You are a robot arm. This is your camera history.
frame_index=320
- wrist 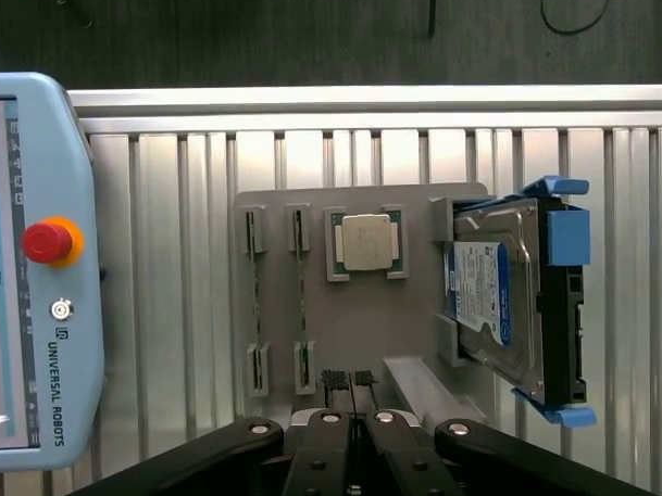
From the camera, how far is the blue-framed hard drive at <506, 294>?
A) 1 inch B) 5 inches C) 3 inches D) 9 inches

D)

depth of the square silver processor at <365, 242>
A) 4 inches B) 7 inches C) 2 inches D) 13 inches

D)

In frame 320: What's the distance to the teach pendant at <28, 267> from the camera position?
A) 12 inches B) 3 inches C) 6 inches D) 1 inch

A)

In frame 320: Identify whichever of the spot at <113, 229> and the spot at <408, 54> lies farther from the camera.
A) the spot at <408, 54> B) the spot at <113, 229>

A)

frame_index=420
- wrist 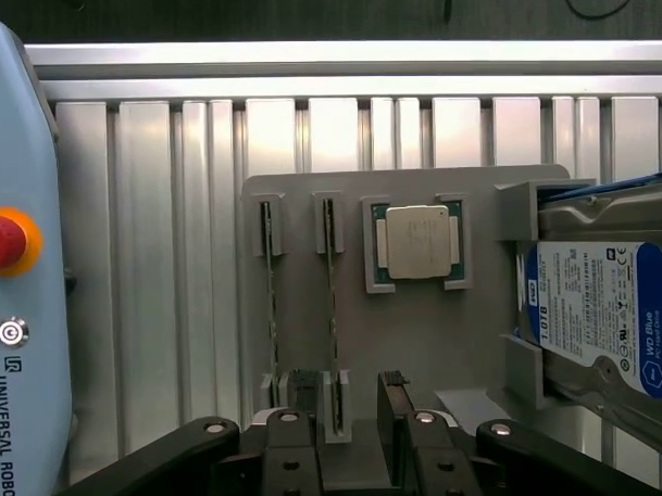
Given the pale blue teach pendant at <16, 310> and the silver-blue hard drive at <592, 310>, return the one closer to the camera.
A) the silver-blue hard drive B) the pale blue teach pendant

A)

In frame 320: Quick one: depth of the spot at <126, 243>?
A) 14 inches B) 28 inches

A)

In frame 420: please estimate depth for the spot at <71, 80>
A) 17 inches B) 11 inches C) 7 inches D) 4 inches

B)

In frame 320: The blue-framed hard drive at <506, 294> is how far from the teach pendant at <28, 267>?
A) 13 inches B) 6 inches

A)

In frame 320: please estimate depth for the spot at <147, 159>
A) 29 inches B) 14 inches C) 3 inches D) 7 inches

B)

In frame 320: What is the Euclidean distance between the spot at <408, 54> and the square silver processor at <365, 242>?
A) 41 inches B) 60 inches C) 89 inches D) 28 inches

A)

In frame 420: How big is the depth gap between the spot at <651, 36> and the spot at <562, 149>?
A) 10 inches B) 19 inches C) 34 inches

C)

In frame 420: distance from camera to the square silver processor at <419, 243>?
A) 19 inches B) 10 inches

B)

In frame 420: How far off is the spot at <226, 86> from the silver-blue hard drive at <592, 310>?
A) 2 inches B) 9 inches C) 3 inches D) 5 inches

B)

